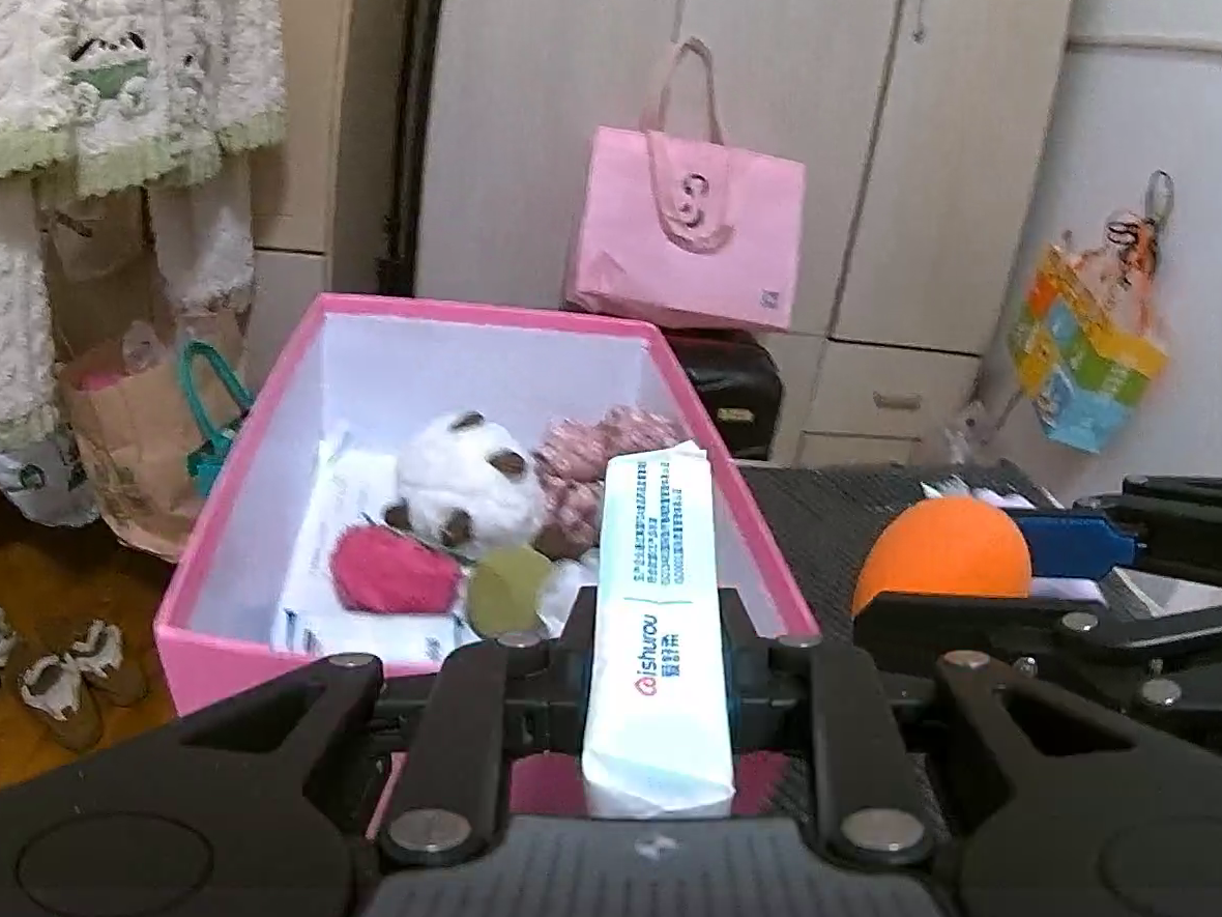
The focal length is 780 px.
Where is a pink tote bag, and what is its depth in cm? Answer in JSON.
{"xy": [690, 236], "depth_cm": 106.1}
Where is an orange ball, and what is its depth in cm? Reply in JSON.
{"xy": [949, 545], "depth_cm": 16.2}
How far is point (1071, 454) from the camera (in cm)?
111.4
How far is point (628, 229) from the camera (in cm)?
104.7
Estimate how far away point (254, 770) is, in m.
0.064
